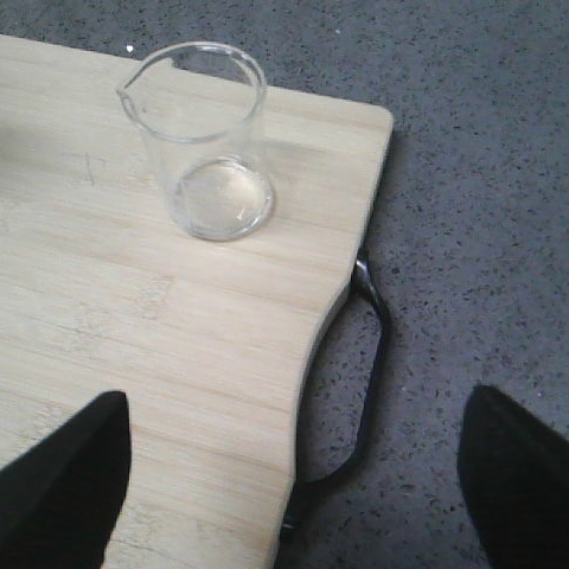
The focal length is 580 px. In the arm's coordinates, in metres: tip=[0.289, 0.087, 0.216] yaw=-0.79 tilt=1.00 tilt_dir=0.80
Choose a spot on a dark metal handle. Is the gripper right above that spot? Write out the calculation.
Dark metal handle: pixel (372, 392)
Going straight down, the gripper lands at: (321, 537)
Error right in the picture ≈ 0.021 m
Error up in the picture ≈ 0.044 m
Picture right, in the arm's axes = (cos(yaw), sin(yaw)) = (cos(-0.79), sin(-0.79)) = (0.704, -0.710)
Picture up, in the arm's axes = (-sin(yaw), cos(yaw)) = (0.710, 0.704)
Move = error right * picture right + error up * picture up = 0.021 * (0.704, -0.710) + 0.044 * (0.710, 0.704) = (0.046, 0.016) m
Target = tip + move = (0.289, 0.087) + (0.046, 0.016) = (0.335, 0.103) m
Length of the move = sqrt(0.046^2 + 0.016^2) = 0.049 m
Lined up (within 0.02 m)? 0.049 >= 0.02, so no
